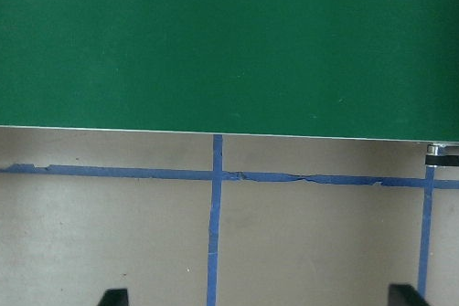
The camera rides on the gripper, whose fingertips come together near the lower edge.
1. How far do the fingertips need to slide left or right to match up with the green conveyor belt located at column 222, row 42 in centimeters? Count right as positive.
-1.4
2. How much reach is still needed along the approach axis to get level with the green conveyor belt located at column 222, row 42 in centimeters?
23.5
